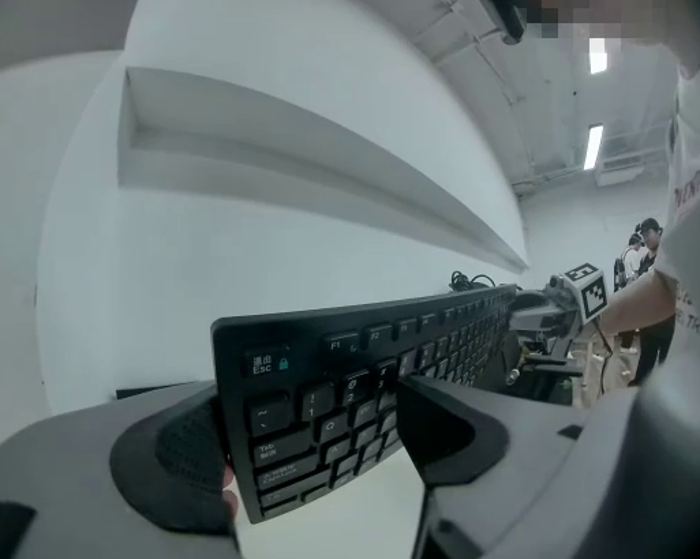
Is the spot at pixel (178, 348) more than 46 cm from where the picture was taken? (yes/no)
no
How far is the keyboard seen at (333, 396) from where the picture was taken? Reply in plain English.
In camera coordinates, the keyboard seen at (333, 396) has a depth of 8.6 cm.
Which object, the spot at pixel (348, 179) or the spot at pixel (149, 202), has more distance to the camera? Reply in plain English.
Out of the spot at pixel (348, 179) and the spot at pixel (149, 202), the one further from the camera is the spot at pixel (348, 179).
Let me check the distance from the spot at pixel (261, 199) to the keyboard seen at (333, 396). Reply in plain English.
The keyboard seen at (333, 396) lies at a distance from the spot at pixel (261, 199) of about 45.2 cm.
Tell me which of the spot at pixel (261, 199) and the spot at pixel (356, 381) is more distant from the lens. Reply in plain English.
Of the spot at pixel (261, 199) and the spot at pixel (356, 381), the one with the larger depth is the spot at pixel (261, 199).
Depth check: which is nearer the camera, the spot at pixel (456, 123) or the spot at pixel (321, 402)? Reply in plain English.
Out of the spot at pixel (456, 123) and the spot at pixel (321, 402), closest to the camera is the spot at pixel (321, 402).
